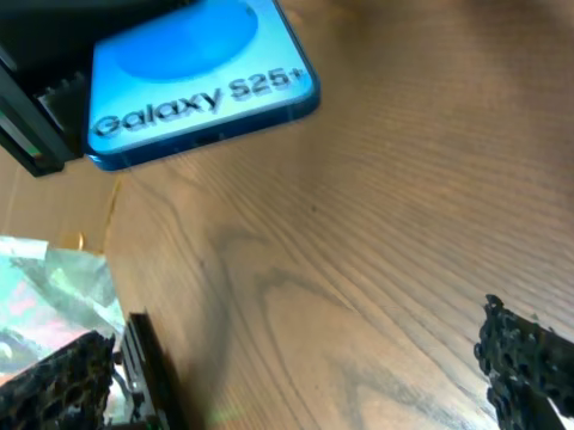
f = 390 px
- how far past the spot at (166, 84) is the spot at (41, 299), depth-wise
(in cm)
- about 67.9 centimetres
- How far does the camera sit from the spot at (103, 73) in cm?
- about 13.0 centimetres
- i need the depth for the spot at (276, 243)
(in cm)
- about 30.1 centimetres
